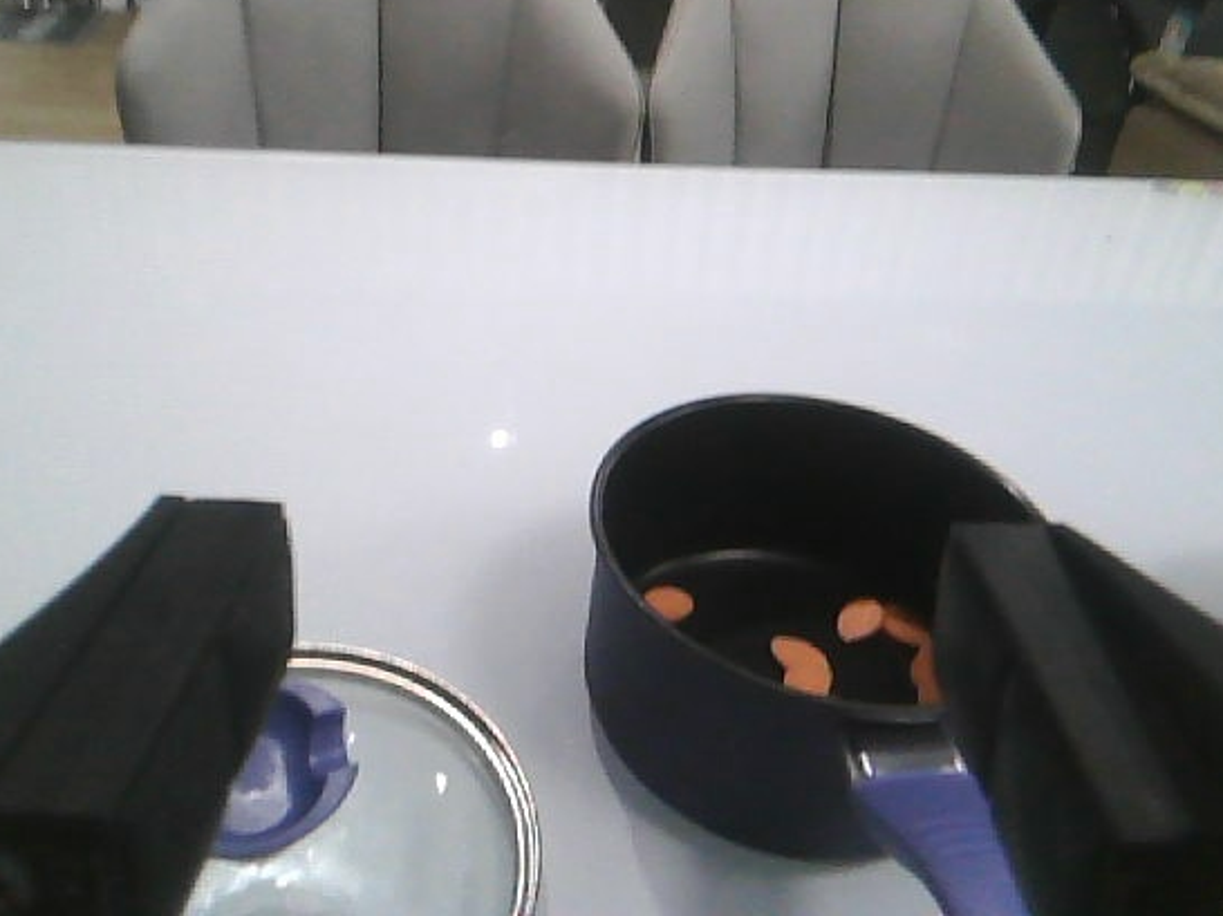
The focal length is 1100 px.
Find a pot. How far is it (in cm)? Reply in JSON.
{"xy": [769, 507], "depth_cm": 46.9}
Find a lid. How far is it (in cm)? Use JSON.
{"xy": [381, 798], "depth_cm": 36.9}
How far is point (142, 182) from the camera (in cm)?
77.3
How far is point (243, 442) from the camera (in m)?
0.53
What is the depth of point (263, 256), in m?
0.70
